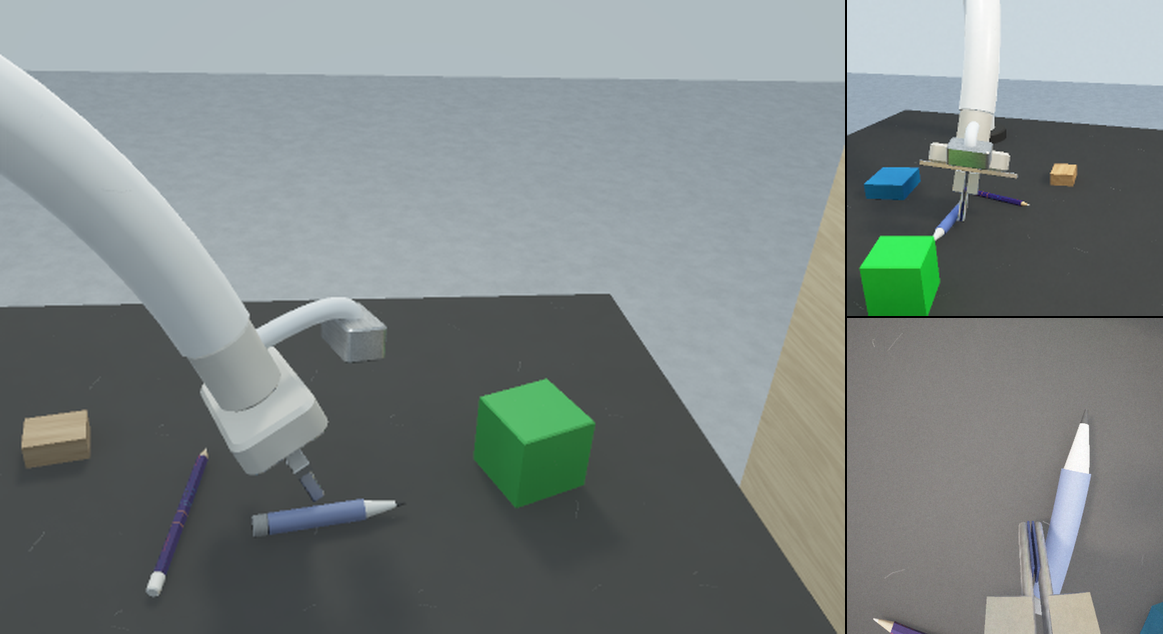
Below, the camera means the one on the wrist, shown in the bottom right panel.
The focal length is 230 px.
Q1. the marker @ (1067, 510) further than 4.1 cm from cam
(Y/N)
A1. Y

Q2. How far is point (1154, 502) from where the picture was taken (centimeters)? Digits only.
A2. 11.8

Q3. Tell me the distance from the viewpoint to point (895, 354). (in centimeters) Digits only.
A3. 8.8

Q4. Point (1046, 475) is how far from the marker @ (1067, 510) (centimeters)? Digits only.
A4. 1.9

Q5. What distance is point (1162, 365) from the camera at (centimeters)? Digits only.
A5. 10.9

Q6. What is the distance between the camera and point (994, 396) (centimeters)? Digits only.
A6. 9.8

